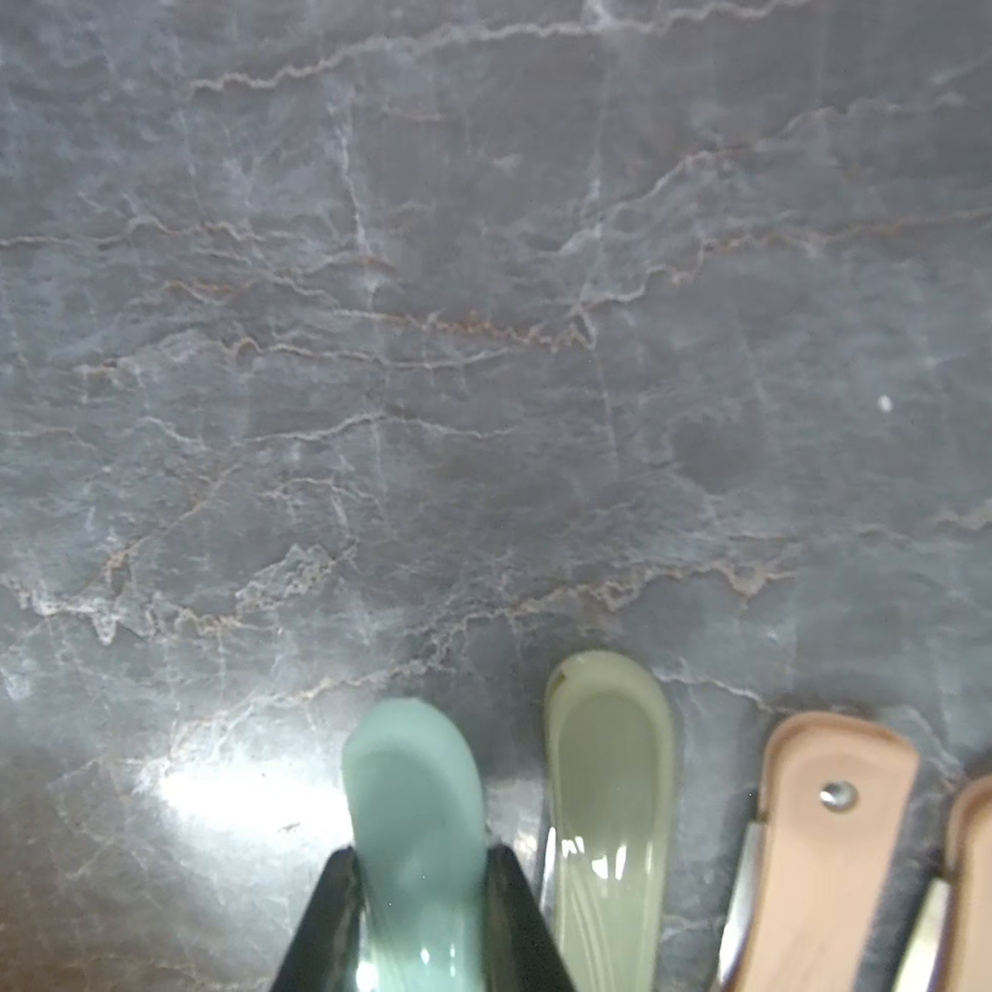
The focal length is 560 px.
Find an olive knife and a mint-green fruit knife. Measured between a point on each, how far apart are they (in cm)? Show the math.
Olive knife: pixel (610, 773), depth ≈ 9.9 cm
Mint-green fruit knife: pixel (412, 799), depth ≈ 8.9 cm
Gap across the image ≈ 3.5 cm
Depth gap = 9.9 − 8.9 = 1.0 cm
Total distance = √(gap across the image² + depth gap²) = √(3.5² + 1.0²) = 3.6 cm
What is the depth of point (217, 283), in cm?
10.2
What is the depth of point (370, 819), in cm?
8.8
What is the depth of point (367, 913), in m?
0.09
